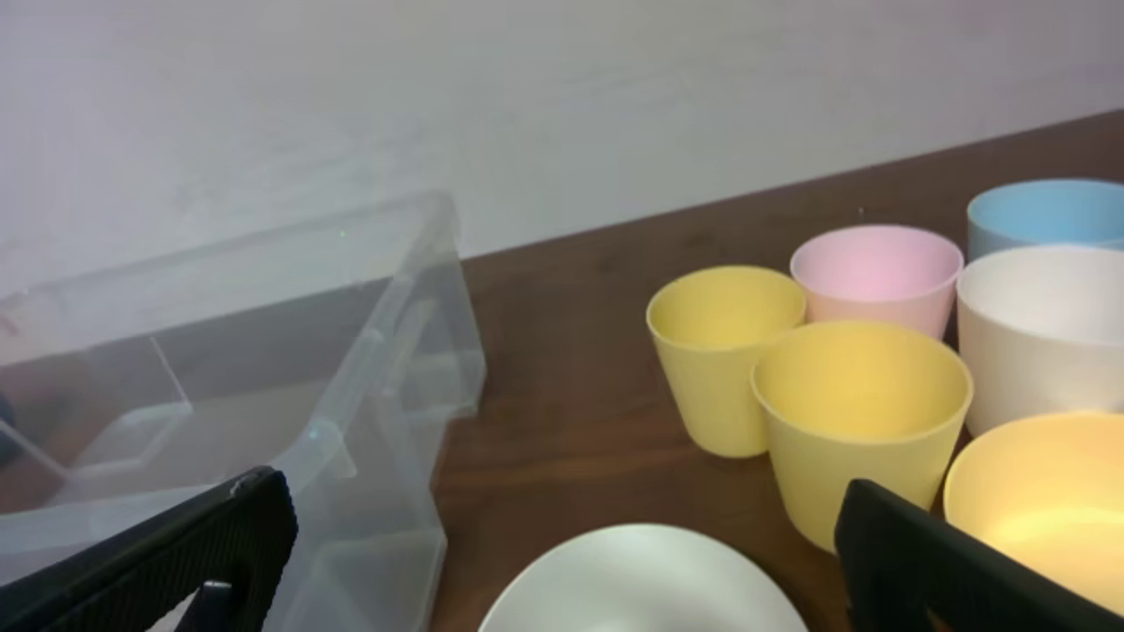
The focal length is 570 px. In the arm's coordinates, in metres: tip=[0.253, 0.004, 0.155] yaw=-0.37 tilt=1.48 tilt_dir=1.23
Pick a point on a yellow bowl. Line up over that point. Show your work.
Yellow bowl: pixel (1037, 476)
Going straight down, the gripper lands: below the picture
Error right in the picture ~ 0.160 m
Error up in the picture ~ 0.104 m
Picture right, in the arm's axes = (cos(yaw), sin(yaw)) = (cos(-0.37), sin(-0.37)) = (0.932, -0.362)
Picture up, in the arm's axes = (-sin(yaw), cos(yaw)) = (0.362, 0.932)
Move = error right * picture right + error up * picture up = 0.160 * (0.932, -0.362) + 0.104 * (0.362, 0.932) = (0.187, 0.039) m
Target = tip + move = (0.253, 0.004) + (0.187, 0.039) = (0.440, 0.043) m
Length of the move = sqrt(0.187**2 + 0.039**2) = 0.191 m
Already lined up (within 0.02 m)? 0.191 >= 0.02, so no
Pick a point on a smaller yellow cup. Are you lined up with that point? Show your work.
Smaller yellow cup: pixel (724, 308)
Going straight down, the gripper lands: below the picture
Error right in the picture ~ 0.066 m
Error up in the picture ~ 0.214 m
Picture right, in the arm's axes = (cos(yaw), sin(yaw)) = (cos(-0.37), sin(-0.37)) = (0.932, -0.362)
Picture up, in the arm's axes = (-sin(yaw), cos(yaw)) = (0.362, 0.932)
Move = error right * picture right + error up * picture up = 0.066 * (0.932, -0.362) + 0.214 * (0.362, 0.932) = (0.139, 0.176) m
Target = tip + move = (0.253, 0.004) + (0.139, 0.176) = (0.392, 0.180) m
Length of the move = sqrt(0.139**2 + 0.176**2) = 0.224 m
Lined up (within 0.02 m)? 0.224 >= 0.02, so no
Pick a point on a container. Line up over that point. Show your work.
Container: pixel (1040, 292)
Going straight down, the gripper lands: below the picture
Error right in the picture ~ 0.203 m
Error up in the picture ~ 0.171 m
Picture right, in the arm's axes = (cos(yaw), sin(yaw)) = (cos(-0.37), sin(-0.37)) = (0.932, -0.362)
Picture up, in the arm's axes = (-sin(yaw), cos(yaw)) = (0.362, 0.932)
Move = error right * picture right + error up * picture up = 0.203 * (0.932, -0.362) + 0.171 * (0.362, 0.932) = (0.251, 0.086) m
Target = tip + move = (0.253, 0.004) + (0.251, 0.086) = (0.504, 0.090) m
Length of the move = sqrt(0.251**2 + 0.086**2) = 0.265 m
Already lined up (within 0.02 m)? 0.265 >= 0.02, so no
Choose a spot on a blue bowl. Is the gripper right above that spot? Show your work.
Blue bowl: pixel (1040, 211)
Going straight down, the gripper lands: below the picture
Error right in the picture ~ 0.246 m
Error up in the picture ~ 0.235 m
Picture right, in the arm's axes = (cos(yaw), sin(yaw)) = (cos(-0.37), sin(-0.37)) = (0.932, -0.362)
Picture up, in the arm's axes = (-sin(yaw), cos(yaw)) = (0.362, 0.932)
Move = error right * picture right + error up * picture up = 0.246 * (0.932, -0.362) + 0.235 * (0.362, 0.932) = (0.314, 0.130) m
Target = tip + move = (0.253, 0.004) + (0.314, 0.130) = (0.567, 0.134) m
Length of the move = sqrt(0.314**2 + 0.130**2) = 0.340 m
Lined up (within 0.02 m)? 0.340 >= 0.02, so no
